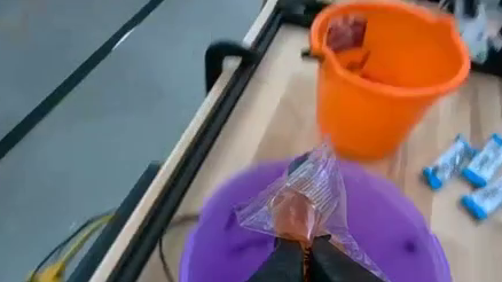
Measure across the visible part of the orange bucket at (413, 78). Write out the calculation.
Real size ≈ 15.0 cm
Opposite edges: (317, 85), (469, 69)
Size in the image = √((469 − 317)² + (85 − 69)²) = 153 px
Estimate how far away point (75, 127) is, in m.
1.568
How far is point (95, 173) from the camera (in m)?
1.442
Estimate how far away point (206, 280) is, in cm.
27.9
